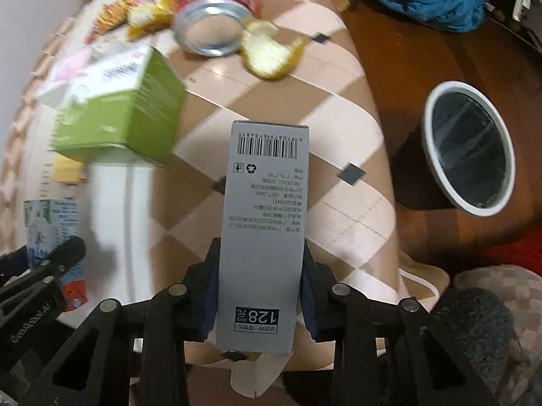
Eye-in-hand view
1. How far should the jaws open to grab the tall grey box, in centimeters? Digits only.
3.8
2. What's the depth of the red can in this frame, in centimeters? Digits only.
13.0
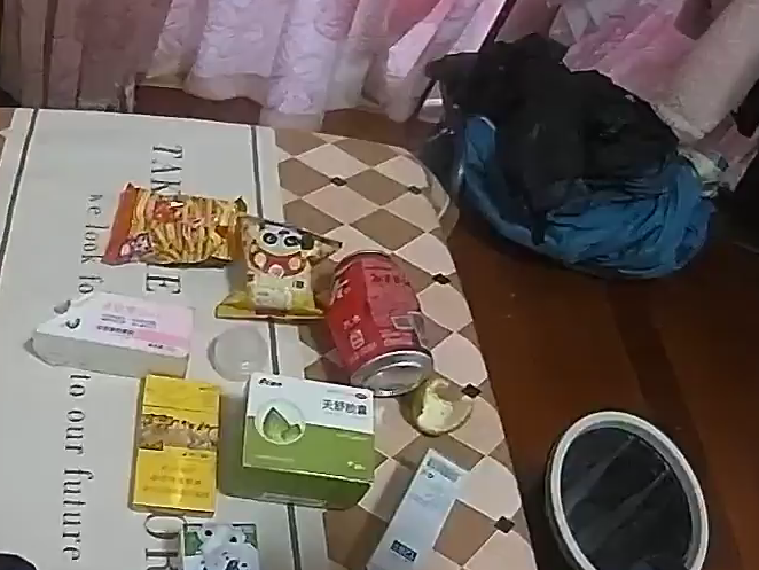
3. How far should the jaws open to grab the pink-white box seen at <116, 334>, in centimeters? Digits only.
5.8
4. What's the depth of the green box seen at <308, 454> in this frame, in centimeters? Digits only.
43.8
